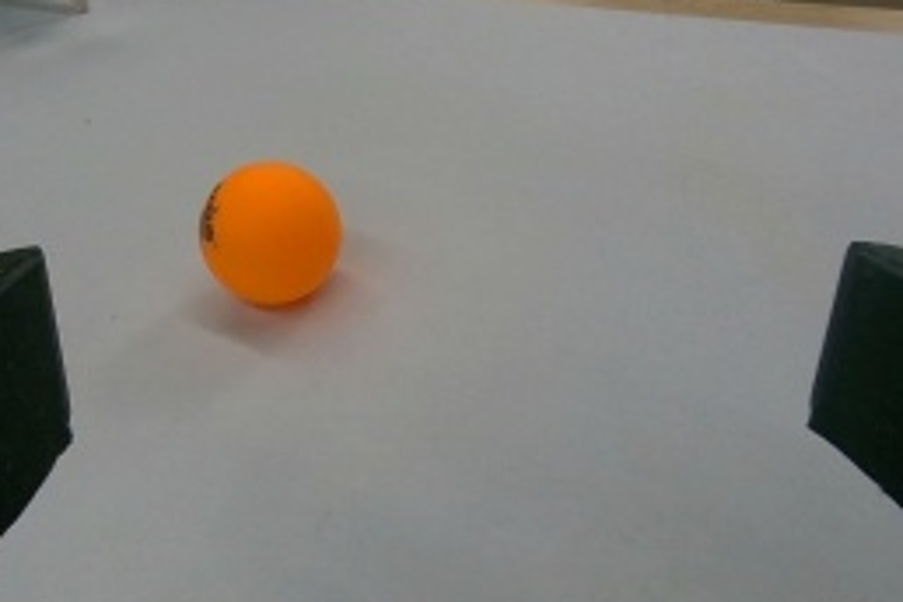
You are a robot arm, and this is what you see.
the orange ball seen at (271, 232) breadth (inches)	1.5
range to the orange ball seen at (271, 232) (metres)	0.203
